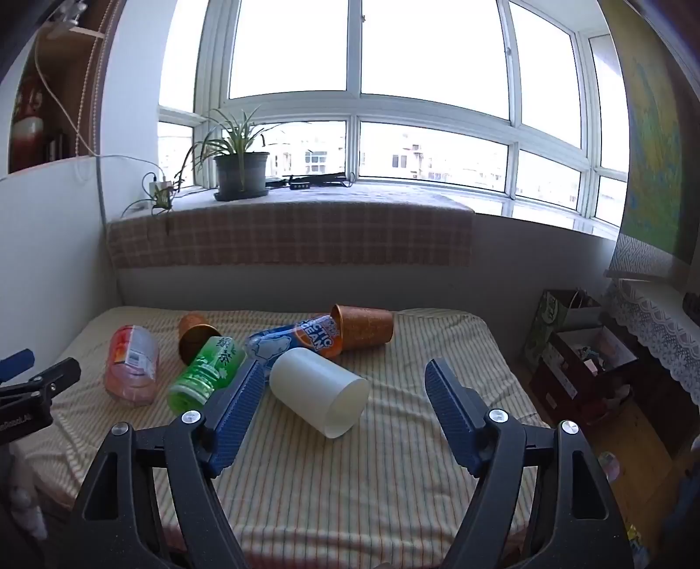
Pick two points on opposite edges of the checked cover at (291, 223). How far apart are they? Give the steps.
Real size ≈ 14.0 cm
Opposite edges: (291, 199), (292, 265)
Size in the image = sqrt((292 - 291)^2 + (265 - 199)^2) = 66 px
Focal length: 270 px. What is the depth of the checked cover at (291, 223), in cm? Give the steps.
Distance = focal length * real size / size in the image = 270 * 14.0 / 66 = 57.3 cm
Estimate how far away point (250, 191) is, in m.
0.601
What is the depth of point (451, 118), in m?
1.048
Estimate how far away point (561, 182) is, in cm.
119.6
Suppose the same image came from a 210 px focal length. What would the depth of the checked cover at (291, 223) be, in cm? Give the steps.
Distance = focal length * real size / size in the image = 210 * 14.0 / 66 = 44.5 cm
